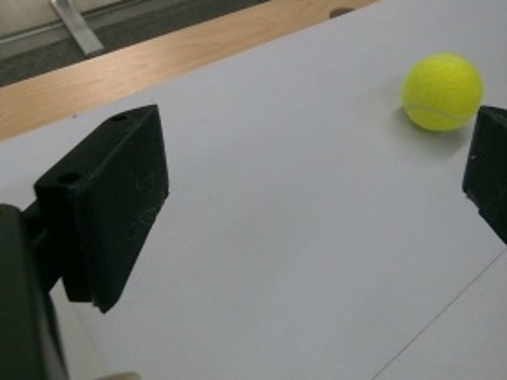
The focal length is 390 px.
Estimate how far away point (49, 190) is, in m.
0.068
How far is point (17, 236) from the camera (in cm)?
6.2
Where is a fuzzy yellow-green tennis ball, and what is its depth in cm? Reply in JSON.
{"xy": [442, 82], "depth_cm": 31.3}
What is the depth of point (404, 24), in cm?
47.3
